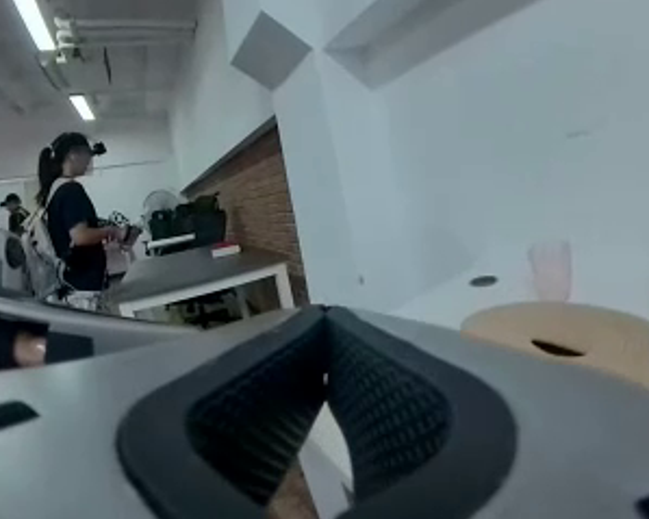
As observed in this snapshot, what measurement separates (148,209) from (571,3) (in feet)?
18.626

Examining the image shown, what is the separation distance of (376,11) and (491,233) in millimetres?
649

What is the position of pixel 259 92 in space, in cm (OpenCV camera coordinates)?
(-34.5, -84.1, 150.2)

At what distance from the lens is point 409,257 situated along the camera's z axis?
41.76 inches

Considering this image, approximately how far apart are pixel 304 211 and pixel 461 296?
67.9 centimetres

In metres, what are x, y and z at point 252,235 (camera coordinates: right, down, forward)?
(-0.566, -0.175, 2.594)

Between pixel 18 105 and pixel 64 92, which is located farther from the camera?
pixel 18 105

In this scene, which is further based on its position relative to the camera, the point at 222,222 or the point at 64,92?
the point at 64,92

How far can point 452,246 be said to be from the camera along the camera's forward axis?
89.8 cm

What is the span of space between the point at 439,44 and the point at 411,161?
0.349 metres

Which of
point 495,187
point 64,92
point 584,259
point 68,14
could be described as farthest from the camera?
point 64,92

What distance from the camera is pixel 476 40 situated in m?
0.595

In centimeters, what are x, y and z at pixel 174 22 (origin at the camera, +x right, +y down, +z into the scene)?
(-147.8, -214.2, 236.6)

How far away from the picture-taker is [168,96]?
4.475 meters

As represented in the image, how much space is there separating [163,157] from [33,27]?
331.6cm

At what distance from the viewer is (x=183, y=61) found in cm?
323.5

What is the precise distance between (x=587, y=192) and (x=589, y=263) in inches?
5.87

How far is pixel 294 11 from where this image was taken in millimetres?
805

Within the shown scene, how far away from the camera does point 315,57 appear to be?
86.2 centimetres

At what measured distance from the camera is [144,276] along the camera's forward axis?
168.3cm

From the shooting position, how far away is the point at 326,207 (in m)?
1.058

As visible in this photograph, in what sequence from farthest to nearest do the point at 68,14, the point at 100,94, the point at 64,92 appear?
the point at 100,94, the point at 64,92, the point at 68,14
